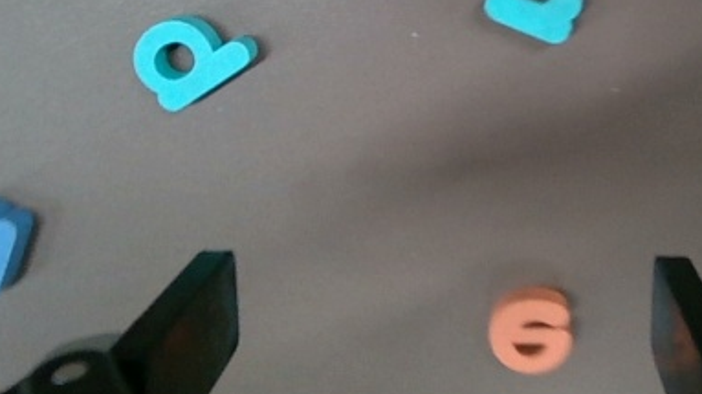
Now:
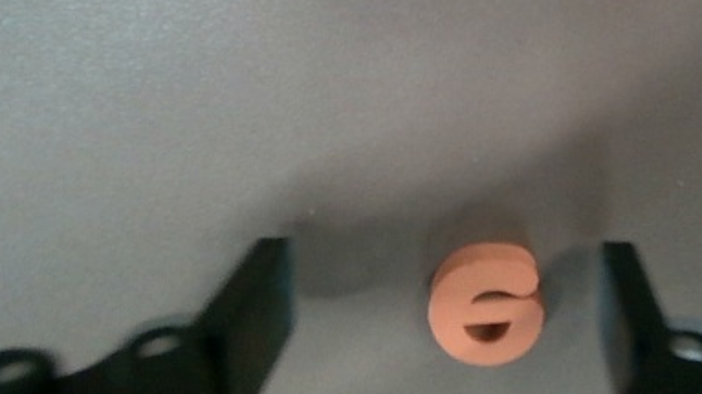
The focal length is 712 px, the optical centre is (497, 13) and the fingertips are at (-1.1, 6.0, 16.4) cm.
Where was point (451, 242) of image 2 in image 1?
[507, 285]
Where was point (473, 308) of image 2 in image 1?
[521, 333]
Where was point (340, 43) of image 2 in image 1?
[444, 144]
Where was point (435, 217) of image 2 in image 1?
[497, 266]
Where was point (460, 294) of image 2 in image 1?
[512, 322]
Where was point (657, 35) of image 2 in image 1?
[665, 153]
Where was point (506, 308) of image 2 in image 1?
[545, 334]
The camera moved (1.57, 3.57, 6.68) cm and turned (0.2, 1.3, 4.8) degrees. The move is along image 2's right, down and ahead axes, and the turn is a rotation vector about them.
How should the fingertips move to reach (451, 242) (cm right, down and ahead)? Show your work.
In image 1: (507, 285)
Lens distortion: small
Without the rotation = (507, 285) rotated by (-0.2, -1.3, -4.8) degrees = (514, 287)
Shift in x = 514 − 451 = 63 px
Pixels from centre = 514 − 497 = 17 px
Depth = (focal length × move right − pixels from centre × move ahead) / shift = (712 × 1.57 − 17 × 6.68) / 63 = (1117.84 − 113.56) / 63 = 1004.28 / 63 = 15.9 cm
Right of the camera = (x − centre x) × depth / focal length = (451 − 497) × 15.9 / 712 = -1.0 cm
Down from the camera = (y − centre y) × depth / focal length = (242 − 13) × 15.9 / 712 = 5.1 cm
From the fingertips = (right, down, depth) − fingertips = (-1.0, 5.1, 15.9) − (-1.1, 6.0, 16.4) = (0.1, -0.9, -0.5) cm
If I closed now, would that point be between the fingertips? yes
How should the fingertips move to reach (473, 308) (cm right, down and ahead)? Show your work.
In image 1: (521, 333)
Lens distortion: small
Without the rotation = (521, 333) rotated by (-0.2, -1.3, -4.8) degrees = (532, 333)
Shift in x = 532 − 473 = 59 px
Pixels from centre = 532 − 497 = 35 px
Depth = (focal length × move right − pixels from centre × move ahead) / shift = (712 × 1.57 − 35 × 6.68) / 59 = (1117.84 − 233.8) / 59 = 884.04 / 59 = 15.0 cm
Right of the camera = (x − centre x) × depth / focal length = (473 − 497) × 15.0 / 712 = -0.5 cm
Down from the camera = (y − centre y) × depth / focal length = (308 − 13) × 15.0 / 712 = 6.2 cm
From the fingertips = (right, down, depth) − fingertips = (-0.5, 6.2, 15.0) − (-1.1, 6.0, 16.4) = (0.6, 0.2, -1.4) cm
If I closed now, would that point be between the fingertips? yes
